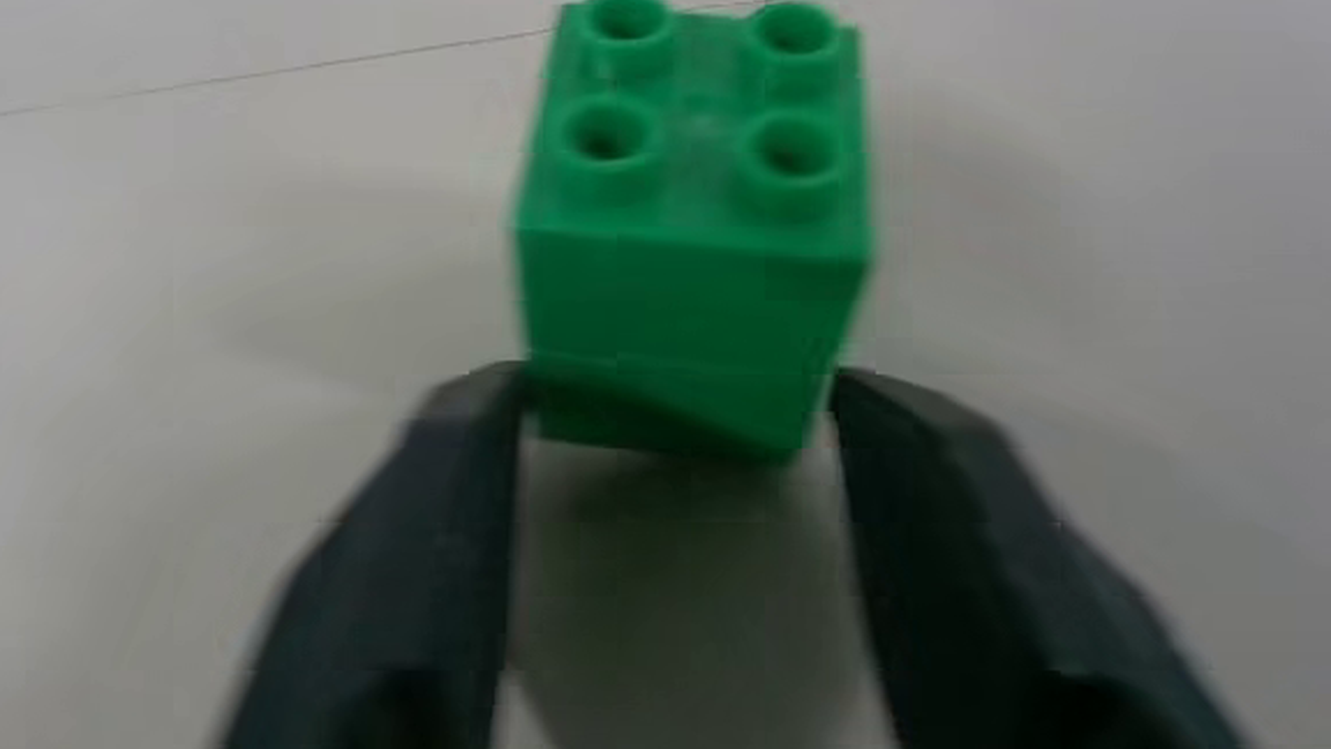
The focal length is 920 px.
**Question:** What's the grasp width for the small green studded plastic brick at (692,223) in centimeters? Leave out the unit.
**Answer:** 3.1

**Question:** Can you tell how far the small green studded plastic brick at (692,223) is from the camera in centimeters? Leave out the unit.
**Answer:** 8.0

